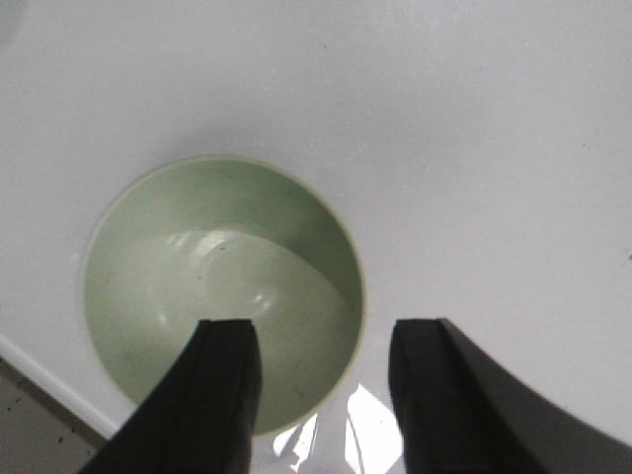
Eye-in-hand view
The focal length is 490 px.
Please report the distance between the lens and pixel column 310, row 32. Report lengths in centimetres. About 27 centimetres.
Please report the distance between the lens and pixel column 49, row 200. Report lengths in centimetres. About 28 centimetres.
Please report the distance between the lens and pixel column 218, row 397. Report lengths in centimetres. About 8 centimetres.
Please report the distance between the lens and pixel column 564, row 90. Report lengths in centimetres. About 27 centimetres.
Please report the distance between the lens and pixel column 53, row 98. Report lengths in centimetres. About 28 centimetres.
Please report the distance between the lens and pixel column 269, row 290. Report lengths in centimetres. About 28 centimetres.
